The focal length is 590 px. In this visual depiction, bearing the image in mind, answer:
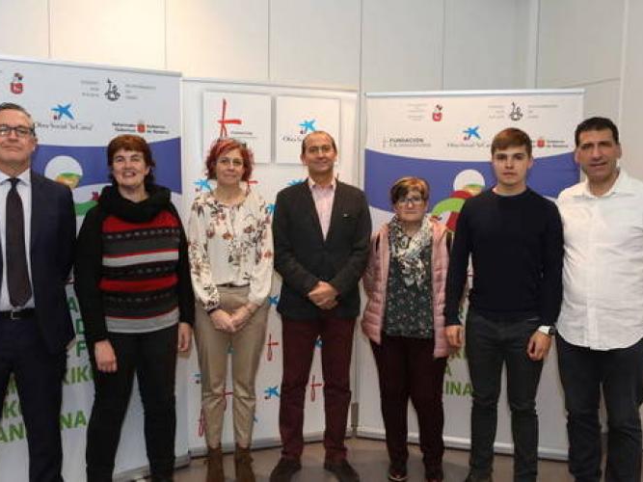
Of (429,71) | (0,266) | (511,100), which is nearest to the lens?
(0,266)

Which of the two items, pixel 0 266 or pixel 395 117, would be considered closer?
pixel 0 266

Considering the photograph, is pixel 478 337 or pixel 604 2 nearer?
pixel 478 337

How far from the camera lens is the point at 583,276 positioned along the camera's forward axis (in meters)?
2.46

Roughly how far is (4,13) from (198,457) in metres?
2.68

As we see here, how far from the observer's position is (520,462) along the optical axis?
8.64 feet

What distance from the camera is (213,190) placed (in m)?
2.86

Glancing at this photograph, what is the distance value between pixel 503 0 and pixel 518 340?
2812 mm

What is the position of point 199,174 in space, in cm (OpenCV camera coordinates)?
(-66, -36, 317)

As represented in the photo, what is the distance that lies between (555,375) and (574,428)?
2.39 ft

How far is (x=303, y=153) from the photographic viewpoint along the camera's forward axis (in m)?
2.89

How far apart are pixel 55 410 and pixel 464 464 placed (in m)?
2.13

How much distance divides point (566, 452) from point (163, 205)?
101 inches

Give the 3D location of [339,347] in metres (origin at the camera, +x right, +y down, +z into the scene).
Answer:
(0.09, 0.52, 2.90)

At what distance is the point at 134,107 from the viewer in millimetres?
2855

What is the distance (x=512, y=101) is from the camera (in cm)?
325

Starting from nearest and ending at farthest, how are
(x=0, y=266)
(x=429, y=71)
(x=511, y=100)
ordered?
(x=0, y=266) → (x=511, y=100) → (x=429, y=71)

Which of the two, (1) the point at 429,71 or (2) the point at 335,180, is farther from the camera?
(1) the point at 429,71

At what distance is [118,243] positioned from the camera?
2.45m

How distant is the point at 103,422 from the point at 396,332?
1364 millimetres

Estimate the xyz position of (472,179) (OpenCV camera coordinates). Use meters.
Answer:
(0.84, -0.34, 3.29)

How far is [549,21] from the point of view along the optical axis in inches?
163

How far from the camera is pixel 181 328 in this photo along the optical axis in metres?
2.65
